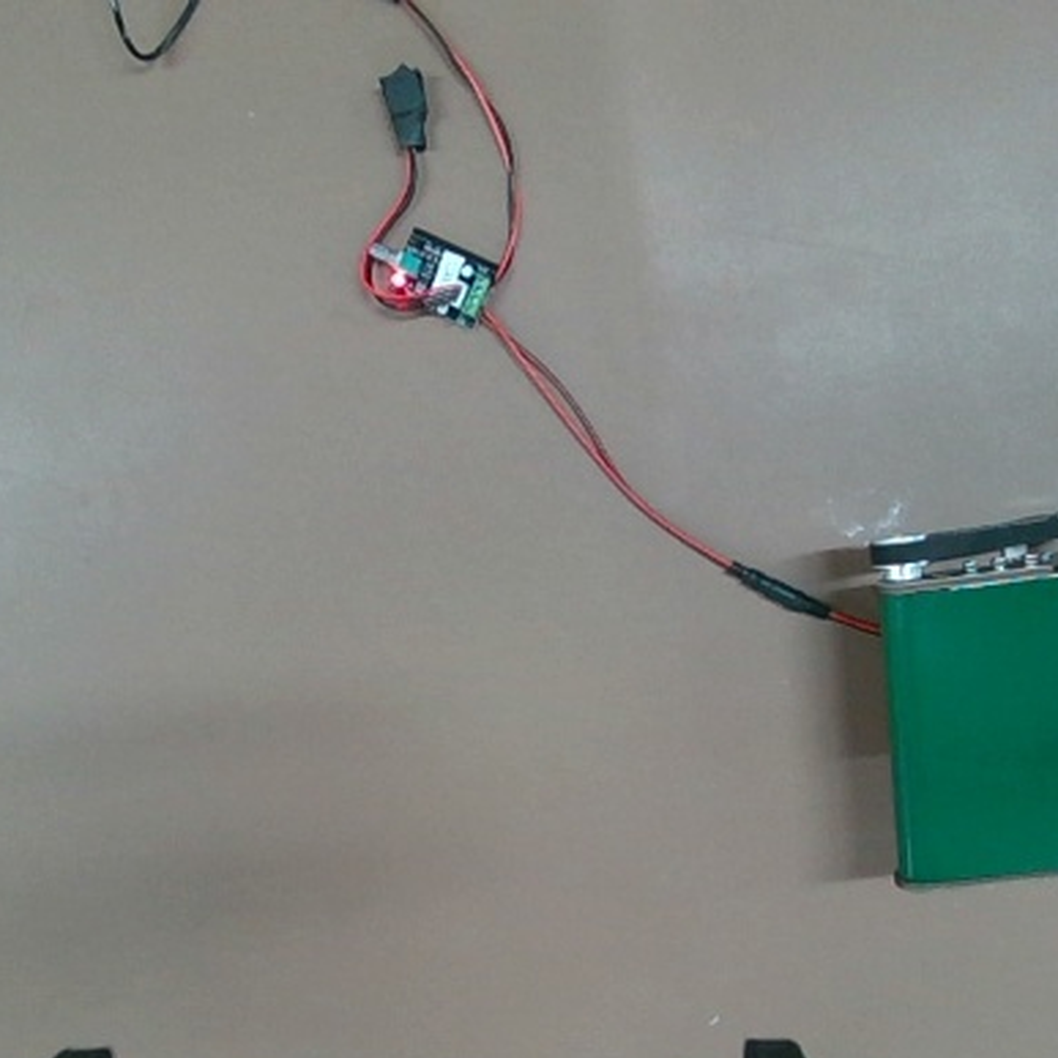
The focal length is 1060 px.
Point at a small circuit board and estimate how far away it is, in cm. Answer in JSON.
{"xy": [430, 261], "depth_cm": 54.6}
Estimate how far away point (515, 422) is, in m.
0.57
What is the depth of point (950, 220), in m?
0.54
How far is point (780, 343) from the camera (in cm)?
55.8
